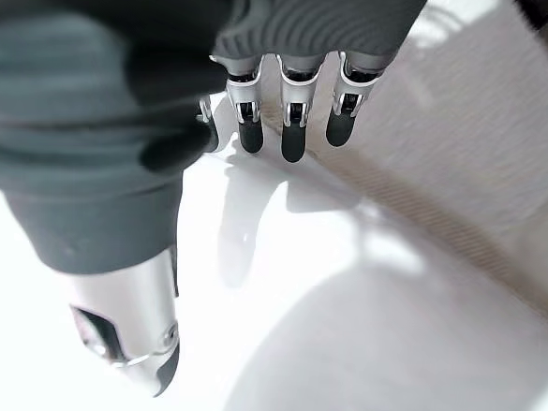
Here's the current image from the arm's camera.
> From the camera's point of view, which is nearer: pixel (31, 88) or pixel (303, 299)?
pixel (31, 88)
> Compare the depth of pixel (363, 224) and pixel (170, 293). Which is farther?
pixel (363, 224)
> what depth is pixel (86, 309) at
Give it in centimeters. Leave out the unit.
6.4
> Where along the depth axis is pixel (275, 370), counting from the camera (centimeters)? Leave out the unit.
17.8
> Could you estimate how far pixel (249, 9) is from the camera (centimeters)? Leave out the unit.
6.4
